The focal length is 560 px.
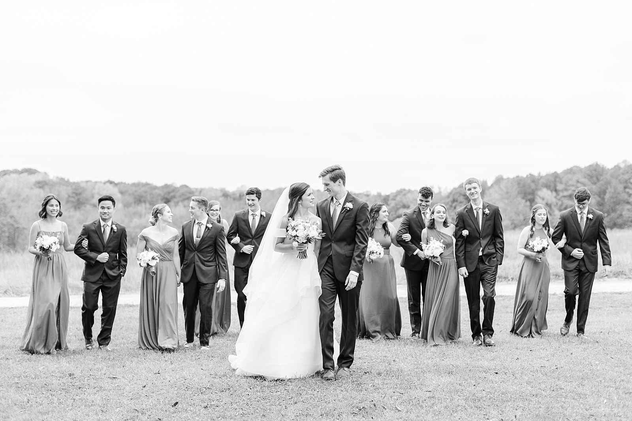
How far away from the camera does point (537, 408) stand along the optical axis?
5.96 m

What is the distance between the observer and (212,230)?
955 centimetres

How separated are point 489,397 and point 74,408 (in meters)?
4.66

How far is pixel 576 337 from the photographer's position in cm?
984

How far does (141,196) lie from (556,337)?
51.0 m

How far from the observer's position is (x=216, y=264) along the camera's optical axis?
9617 mm

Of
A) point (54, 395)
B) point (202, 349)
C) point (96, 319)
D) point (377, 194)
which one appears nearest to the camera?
point (54, 395)

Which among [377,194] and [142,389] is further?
[377,194]

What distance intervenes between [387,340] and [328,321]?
3311mm

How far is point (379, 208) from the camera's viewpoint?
415 inches

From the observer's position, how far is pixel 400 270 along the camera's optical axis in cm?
2372

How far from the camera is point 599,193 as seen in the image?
49.4 m

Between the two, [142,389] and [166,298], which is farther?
[166,298]

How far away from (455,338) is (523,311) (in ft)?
5.15

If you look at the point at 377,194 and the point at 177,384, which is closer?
the point at 177,384

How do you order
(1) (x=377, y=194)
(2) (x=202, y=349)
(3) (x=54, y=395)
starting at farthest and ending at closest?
1. (1) (x=377, y=194)
2. (2) (x=202, y=349)
3. (3) (x=54, y=395)

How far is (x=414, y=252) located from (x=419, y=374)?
3.31 meters

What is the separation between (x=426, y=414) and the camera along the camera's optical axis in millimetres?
5797

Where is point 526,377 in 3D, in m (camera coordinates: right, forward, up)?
(2.64, 6.99, -2.10)

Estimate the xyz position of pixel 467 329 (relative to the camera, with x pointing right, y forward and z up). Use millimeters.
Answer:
(3138, 11539, -2472)

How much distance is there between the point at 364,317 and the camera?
10.2 metres

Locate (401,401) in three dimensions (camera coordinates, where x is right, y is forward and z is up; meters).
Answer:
(0.95, 6.19, -2.12)

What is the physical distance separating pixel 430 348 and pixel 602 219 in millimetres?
4125
